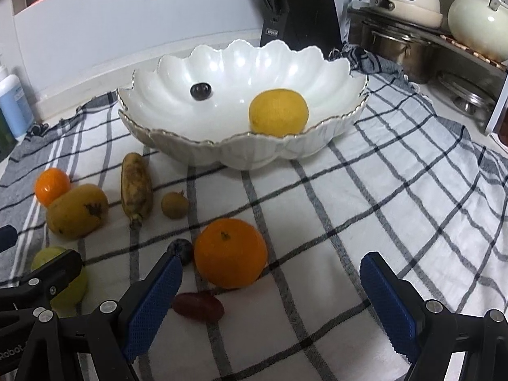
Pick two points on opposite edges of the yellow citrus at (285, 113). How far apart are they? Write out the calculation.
True size ≈ 5.9 cm
Edges: (248, 113), (308, 113)
Size in pixels = 308 - 248 = 60 px
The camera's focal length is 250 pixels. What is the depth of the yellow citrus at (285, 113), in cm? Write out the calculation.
Distance from the camera = focal length * true size / size in pixels = 250 * 5.9 / 60 = 24.6 cm
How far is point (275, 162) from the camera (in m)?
0.250
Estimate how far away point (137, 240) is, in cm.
18.2
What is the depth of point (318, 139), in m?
0.198
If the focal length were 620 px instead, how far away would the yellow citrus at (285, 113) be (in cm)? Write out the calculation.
Distance from the camera = focal length * true size / size in pixels = 620 * 5.9 / 60 = 61.0 cm
